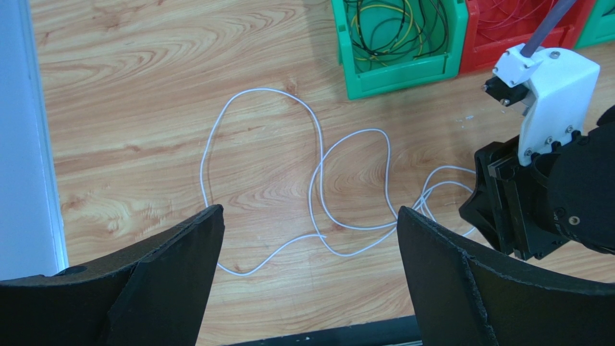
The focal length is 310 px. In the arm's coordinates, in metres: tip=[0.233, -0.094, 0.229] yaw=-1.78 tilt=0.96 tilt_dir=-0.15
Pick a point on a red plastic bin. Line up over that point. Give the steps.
Red plastic bin: at (505, 20)
Spot straight below the gripper: (327, 207)
Gap right in the picture ≈ 0.205 m
Gap up in the picture ≈ 0.216 m
Picture right, in the arm's axes = (cos(yaw), sin(yaw)) = (cos(-1.78), sin(-1.78)) = (-0.208, -0.978)
Picture up, in the arm's axes = (-sin(yaw), cos(yaw)) = (0.978, -0.208)
Move = gap right · picture right + gap up · picture up = 0.205 · (-0.208, -0.978) + 0.216 · (0.978, -0.208) = (0.169, -0.245) m
Goal = tip + move = (0.233, -0.094) + (0.169, -0.245) = (0.402, -0.339) m
Distance to move = √(0.169² + (-0.245)²) = 0.298 m
Lined up before the move (within 0.02 m)? 0.298 ≥ 0.02, so no
